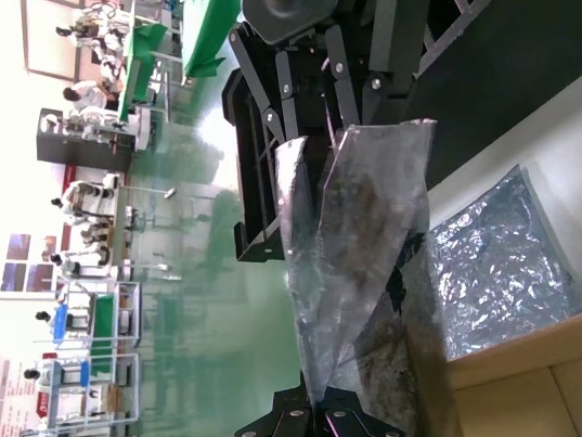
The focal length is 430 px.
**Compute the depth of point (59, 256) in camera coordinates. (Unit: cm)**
649.8 cm.

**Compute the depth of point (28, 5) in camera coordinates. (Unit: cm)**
634.9 cm.

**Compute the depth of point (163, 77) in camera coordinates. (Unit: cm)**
613.7 cm.

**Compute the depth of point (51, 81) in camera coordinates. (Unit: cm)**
756.4 cm.

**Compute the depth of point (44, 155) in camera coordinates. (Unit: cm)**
732.3 cm.

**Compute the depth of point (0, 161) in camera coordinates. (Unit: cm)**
720.7 cm.

